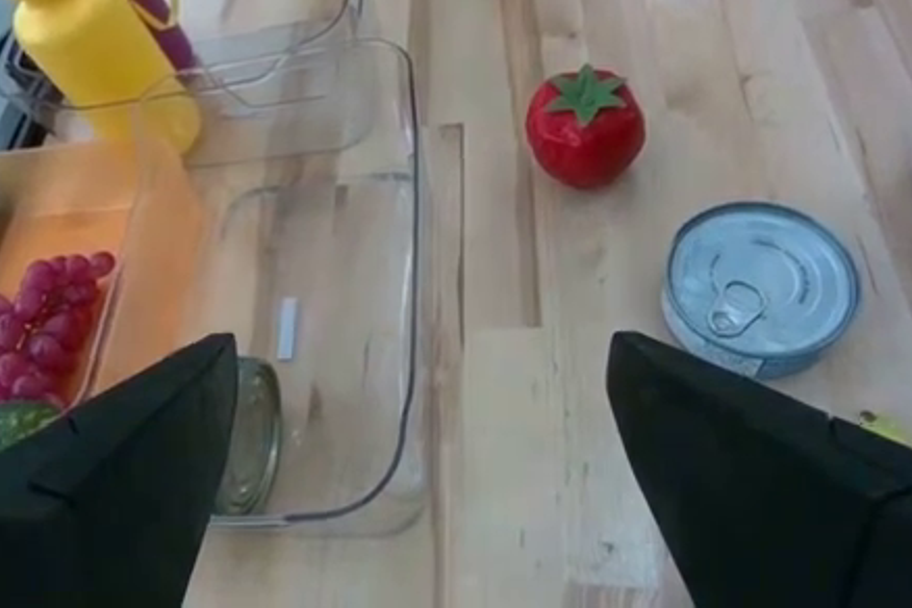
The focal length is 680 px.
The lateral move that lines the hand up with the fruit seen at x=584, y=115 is 10.8 cm right.
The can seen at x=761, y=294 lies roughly 27.9 cm from the fingertips.
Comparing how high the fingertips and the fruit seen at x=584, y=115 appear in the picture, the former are lower.
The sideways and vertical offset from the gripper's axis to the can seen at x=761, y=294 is 17.9 cm right and 8.0 cm down.
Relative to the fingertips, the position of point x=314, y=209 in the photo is higher.
